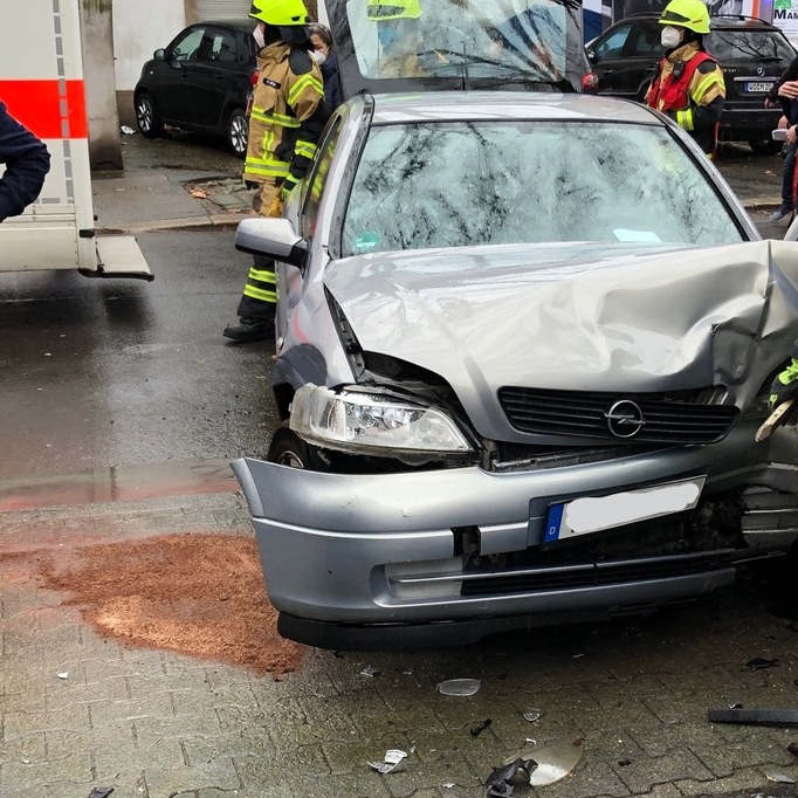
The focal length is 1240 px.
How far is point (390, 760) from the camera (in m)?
3.174
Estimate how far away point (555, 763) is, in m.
3.191
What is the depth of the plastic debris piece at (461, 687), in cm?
354.9
